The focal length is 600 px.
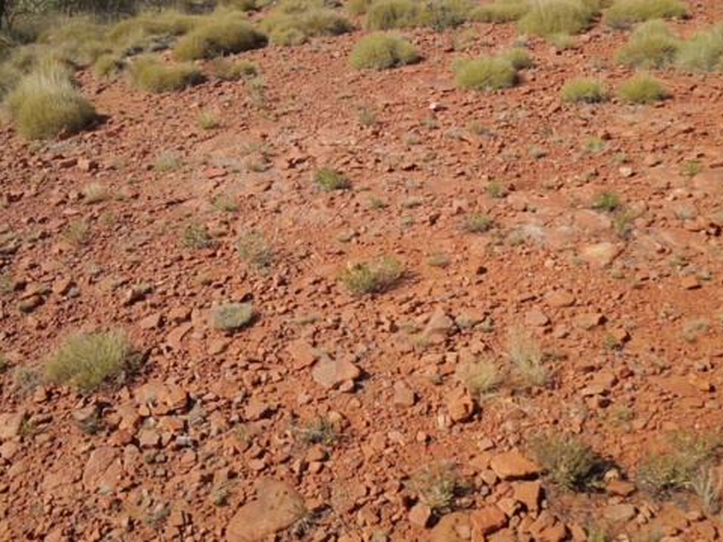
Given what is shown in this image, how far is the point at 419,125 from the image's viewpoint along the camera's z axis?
7.17 m

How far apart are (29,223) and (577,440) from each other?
17.8 feet

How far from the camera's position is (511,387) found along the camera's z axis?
3.67m

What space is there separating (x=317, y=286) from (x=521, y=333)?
5.31 ft

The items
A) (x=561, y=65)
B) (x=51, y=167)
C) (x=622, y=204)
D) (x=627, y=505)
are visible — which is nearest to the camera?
(x=627, y=505)

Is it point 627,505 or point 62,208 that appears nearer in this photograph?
point 627,505

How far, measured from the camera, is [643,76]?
24.5ft

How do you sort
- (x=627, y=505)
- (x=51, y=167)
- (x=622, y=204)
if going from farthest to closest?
(x=51, y=167)
(x=622, y=204)
(x=627, y=505)

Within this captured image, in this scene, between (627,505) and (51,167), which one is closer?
(627,505)

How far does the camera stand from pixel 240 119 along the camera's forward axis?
25.9ft

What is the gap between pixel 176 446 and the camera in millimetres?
3527

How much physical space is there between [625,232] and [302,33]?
308 inches

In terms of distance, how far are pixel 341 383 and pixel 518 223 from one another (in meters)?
2.32

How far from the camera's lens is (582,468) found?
120 inches

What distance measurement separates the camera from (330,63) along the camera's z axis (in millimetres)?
9647

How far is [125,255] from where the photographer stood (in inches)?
211

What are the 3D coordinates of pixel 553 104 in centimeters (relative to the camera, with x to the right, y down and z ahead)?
(234, -203, 735)

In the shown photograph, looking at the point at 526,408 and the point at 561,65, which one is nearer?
the point at 526,408

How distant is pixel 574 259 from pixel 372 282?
5.18 ft

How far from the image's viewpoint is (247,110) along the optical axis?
8145 mm

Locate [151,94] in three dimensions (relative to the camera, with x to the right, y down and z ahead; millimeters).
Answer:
(-3162, -2664, 9070)

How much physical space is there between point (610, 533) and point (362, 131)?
535 centimetres

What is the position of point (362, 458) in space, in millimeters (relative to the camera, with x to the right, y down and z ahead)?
(4, 1044, 3357)
